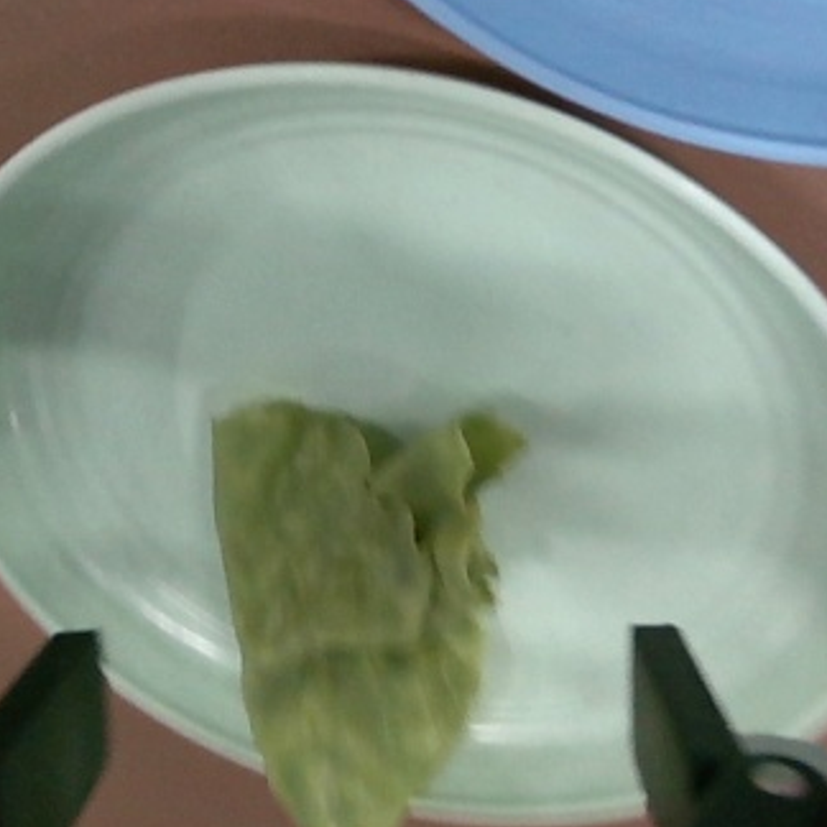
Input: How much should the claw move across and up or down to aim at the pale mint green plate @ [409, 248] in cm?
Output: right by 0.6 cm, then up by 6.5 cm
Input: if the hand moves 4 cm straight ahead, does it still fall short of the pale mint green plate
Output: no
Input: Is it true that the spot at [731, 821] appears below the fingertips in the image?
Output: yes
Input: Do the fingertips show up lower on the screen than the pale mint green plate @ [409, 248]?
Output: yes
